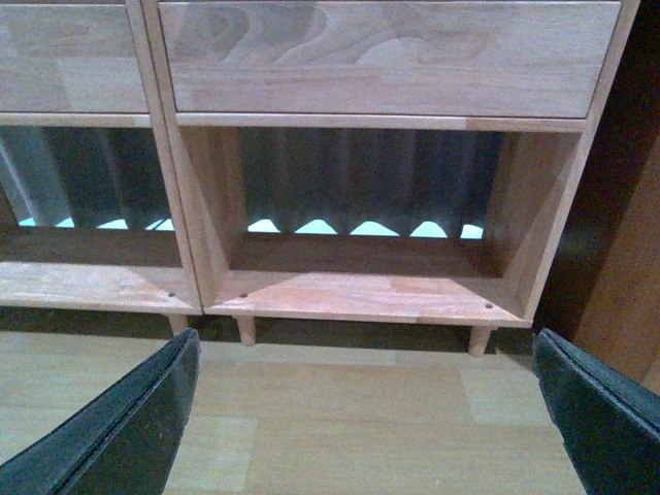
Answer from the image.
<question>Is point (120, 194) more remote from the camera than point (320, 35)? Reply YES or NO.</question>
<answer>YES</answer>
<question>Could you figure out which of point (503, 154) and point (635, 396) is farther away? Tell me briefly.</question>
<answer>Point (503, 154) is farther.</answer>
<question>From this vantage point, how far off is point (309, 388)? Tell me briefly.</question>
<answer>29.2 inches from the camera.</answer>
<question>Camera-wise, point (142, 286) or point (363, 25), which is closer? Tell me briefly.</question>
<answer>Should be point (363, 25).</answer>
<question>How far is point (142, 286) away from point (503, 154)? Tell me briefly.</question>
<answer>Best guess: 29.5 inches.</answer>
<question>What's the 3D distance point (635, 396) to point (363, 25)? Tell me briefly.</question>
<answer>The distance is about 19.7 inches.</answer>
